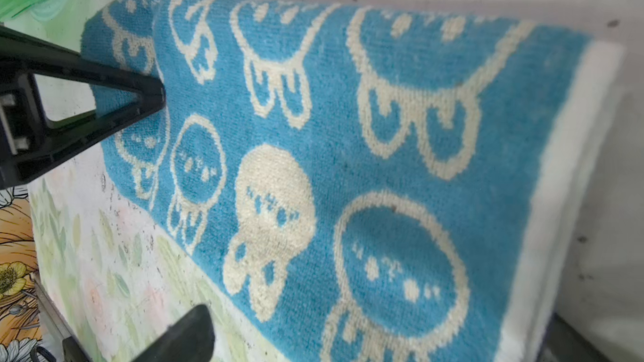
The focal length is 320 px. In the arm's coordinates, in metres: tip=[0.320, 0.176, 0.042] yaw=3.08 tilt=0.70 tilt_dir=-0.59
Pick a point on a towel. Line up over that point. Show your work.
Towel: pixel (359, 162)
Where the gripper would land: (389, 298)
Gap right in the image ≈ -0.014 m
Gap up in the image ≈ 0.041 m
Image right, in the arm's axes = (cos(yaw), sin(yaw)) = (cos(3.08), sin(3.08)) = (-0.998, 0.062)
Image up, in the arm's axes = (-sin(yaw), cos(yaw)) = (-0.062, -0.998)
Move = gap right × image right + gap up × image up = -0.014 × (-0.998, 0.062) + 0.041 × (-0.062, -0.998) = (0.011, -0.042) m
Goal = tip + move = (0.320, 0.176) + (0.011, -0.042) = (0.331, 0.134) m
Length of the move = √(0.011² + (-0.042)²) = 0.043 m
Lined up before moving (within 0.02 m)? 0.043 ≥ 0.02, so no
